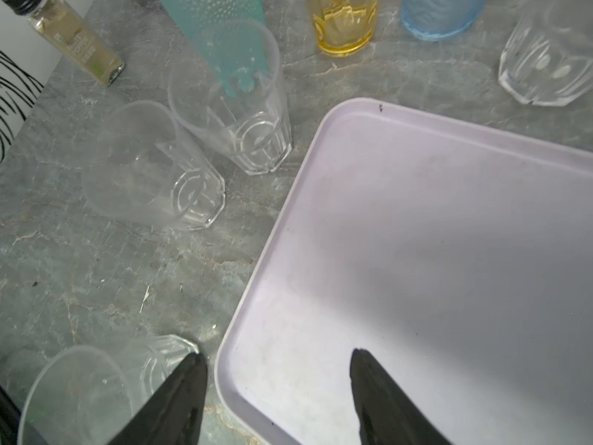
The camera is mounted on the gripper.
Q: Is the surface at (37, 220) set back farther from the camera than the surface at (397, 310)? Return a boolean.
A: true
Q: Along the viewing direction, how far away is the surface at (451, 386)? Tell me briefly.
A: Maybe 0.180 meters.
Q: The surface at (169, 22) vs the surface at (366, 101): is the first one nearer the camera? Return a boolean.
A: false
Q: Depth of the surface at (434, 240) from the viewer? Tell me briefly.
A: The depth is 0.201 meters.
